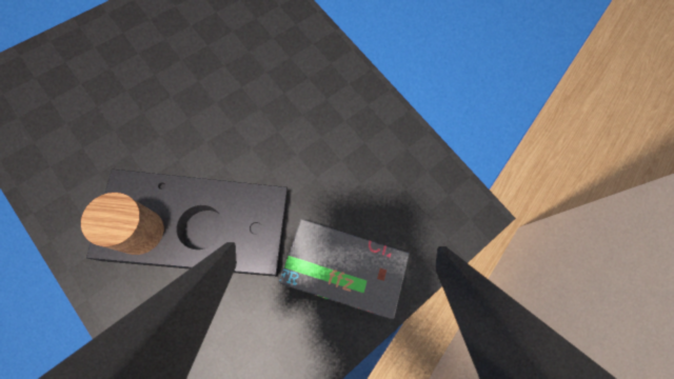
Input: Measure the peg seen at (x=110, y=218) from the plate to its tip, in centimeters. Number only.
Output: 4.2
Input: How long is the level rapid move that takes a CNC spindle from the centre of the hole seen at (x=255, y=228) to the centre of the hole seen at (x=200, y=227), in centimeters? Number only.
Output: 4.1
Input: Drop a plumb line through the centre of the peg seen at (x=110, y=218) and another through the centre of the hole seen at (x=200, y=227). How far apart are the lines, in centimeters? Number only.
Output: 4.3
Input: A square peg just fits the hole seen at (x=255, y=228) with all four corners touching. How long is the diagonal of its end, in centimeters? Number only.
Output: 1.0
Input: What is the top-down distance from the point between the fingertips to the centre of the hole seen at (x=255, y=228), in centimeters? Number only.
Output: 6.1
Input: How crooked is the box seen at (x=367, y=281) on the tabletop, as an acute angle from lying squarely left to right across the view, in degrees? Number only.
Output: 17
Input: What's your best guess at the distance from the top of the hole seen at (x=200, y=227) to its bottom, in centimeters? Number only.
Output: 1.8
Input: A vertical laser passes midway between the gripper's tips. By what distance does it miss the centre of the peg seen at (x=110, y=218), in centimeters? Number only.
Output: 13.8
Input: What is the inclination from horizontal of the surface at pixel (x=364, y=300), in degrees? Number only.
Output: 0
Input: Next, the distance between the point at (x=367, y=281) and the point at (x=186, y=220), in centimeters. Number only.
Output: 14.9
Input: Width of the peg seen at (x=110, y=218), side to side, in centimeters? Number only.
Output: 3.4
